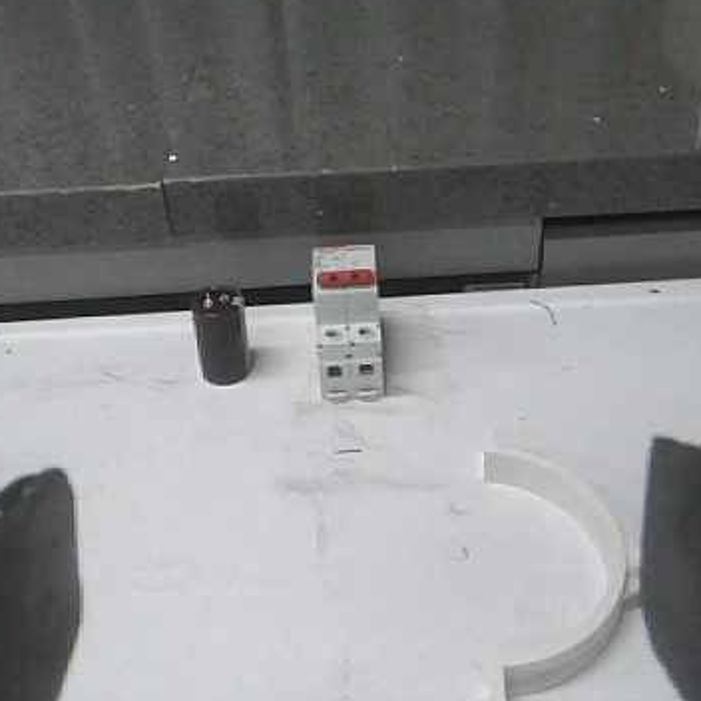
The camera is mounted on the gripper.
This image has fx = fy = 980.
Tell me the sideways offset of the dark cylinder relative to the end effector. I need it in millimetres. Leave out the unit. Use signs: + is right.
-79
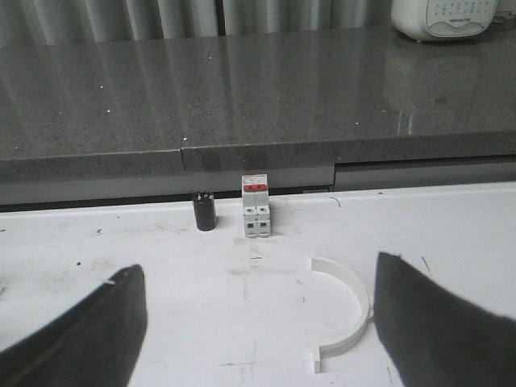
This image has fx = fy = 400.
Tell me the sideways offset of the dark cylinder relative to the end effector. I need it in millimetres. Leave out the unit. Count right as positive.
-76
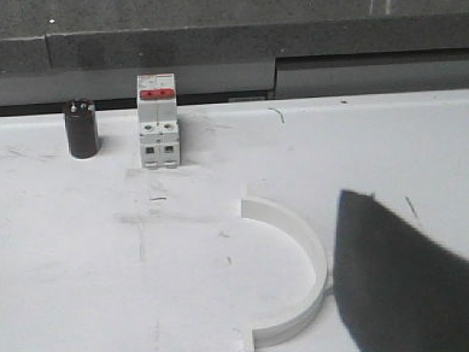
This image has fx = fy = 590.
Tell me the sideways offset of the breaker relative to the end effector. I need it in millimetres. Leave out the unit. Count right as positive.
-6
